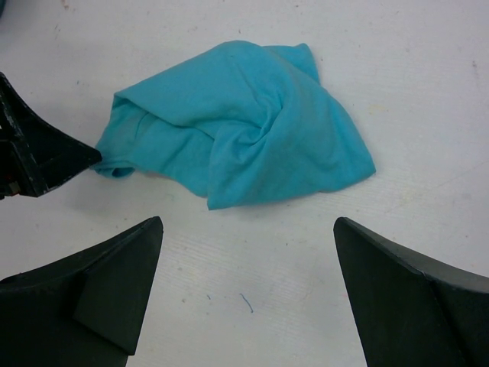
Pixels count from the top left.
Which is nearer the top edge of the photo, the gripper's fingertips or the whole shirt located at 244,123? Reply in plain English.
The whole shirt located at 244,123 is nearer the top of the photo than the gripper's fingertips.
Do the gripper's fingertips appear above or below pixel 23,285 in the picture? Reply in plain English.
In the picture, the gripper's fingertips are above pixel 23,285.
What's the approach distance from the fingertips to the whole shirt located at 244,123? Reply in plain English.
In the gripper's forward direction, the gap from the tips to the whole shirt located at 244,123 measures 167 mm.
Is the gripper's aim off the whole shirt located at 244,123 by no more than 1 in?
No
